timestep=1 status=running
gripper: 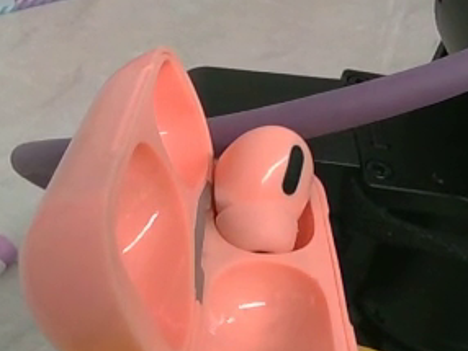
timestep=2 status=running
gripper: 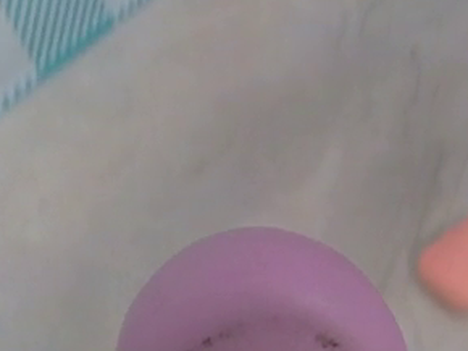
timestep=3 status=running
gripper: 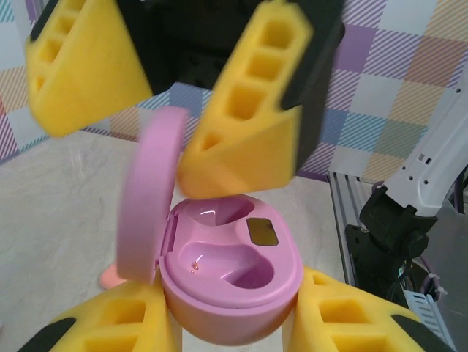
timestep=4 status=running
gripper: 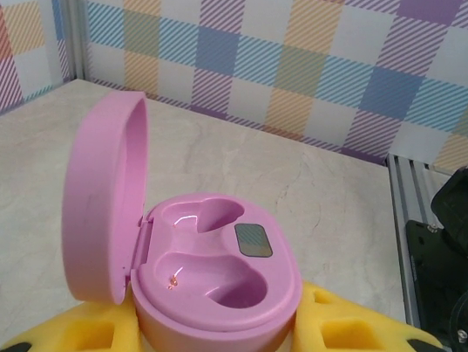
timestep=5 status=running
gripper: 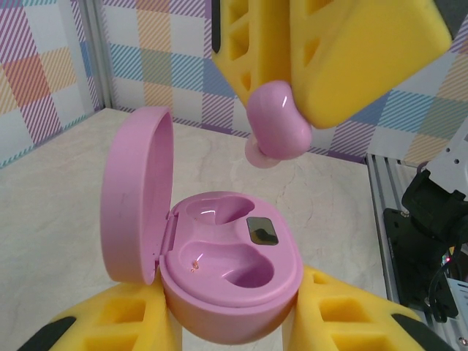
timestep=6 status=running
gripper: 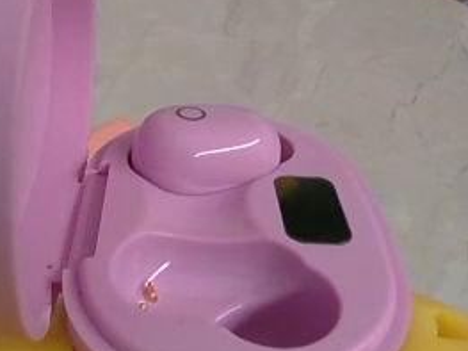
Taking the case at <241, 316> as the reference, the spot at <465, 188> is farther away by 0.44 metres.
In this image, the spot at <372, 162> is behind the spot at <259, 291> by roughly 0.43 metres.
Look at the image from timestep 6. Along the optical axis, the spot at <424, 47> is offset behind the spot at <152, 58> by 0.08 metres.
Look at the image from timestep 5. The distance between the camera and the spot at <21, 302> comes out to 0.35 metres.
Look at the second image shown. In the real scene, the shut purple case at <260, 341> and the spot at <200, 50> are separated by 0.47 metres, point to point.
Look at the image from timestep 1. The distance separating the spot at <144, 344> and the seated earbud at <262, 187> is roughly 0.03 metres.
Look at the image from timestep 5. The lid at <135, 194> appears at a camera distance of 0.05 metres.
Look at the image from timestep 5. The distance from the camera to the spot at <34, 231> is 0.44 metres.
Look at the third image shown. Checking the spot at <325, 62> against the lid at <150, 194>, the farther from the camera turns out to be the spot at <325, 62>.
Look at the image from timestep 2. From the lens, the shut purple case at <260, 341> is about 0.07 metres away.
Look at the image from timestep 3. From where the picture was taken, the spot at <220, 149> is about 0.08 metres away.
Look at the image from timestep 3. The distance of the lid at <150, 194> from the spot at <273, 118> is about 0.04 metres.
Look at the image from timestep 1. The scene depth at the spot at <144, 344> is 0.06 metres.
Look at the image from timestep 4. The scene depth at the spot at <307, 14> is 0.63 metres.
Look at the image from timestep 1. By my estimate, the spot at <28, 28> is 0.60 metres from the camera.
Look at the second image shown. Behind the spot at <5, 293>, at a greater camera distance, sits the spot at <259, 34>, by 0.13 metres.
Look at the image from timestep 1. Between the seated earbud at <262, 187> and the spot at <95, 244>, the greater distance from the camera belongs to the seated earbud at <262, 187>.
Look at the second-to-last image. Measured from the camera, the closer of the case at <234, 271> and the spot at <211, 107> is the case at <234, 271>.
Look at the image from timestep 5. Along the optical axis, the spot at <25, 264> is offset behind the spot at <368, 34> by 0.33 metres.
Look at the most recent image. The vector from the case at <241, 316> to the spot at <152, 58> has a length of 0.48 metres.
